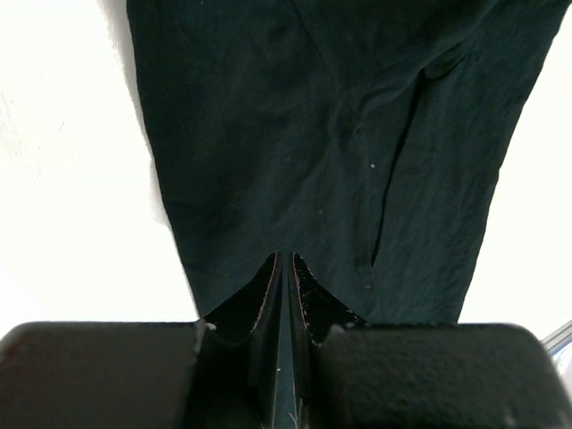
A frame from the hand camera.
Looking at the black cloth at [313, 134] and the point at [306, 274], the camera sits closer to the point at [306, 274].
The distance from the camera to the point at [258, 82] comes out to 144 millimeters.
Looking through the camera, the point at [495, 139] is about 246 millimeters away.
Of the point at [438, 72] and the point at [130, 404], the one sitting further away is the point at [438, 72].
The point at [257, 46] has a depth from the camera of 138 millimeters.
